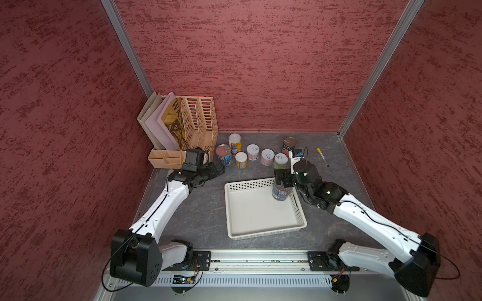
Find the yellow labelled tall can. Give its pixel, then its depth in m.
(234, 139), 1.013 m
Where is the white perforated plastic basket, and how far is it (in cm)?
(252, 210), 90.1 cm
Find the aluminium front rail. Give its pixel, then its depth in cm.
(220, 261), 76.8 cm
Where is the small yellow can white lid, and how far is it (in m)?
(241, 157), 1.013 m
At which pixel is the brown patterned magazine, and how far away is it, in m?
(172, 118), 0.984 m
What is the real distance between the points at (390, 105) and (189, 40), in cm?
97.8
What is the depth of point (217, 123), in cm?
118.3
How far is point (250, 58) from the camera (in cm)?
87.9
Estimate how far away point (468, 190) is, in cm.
55.4
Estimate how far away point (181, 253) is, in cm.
62.3
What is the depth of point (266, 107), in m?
1.114
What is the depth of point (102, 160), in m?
0.706
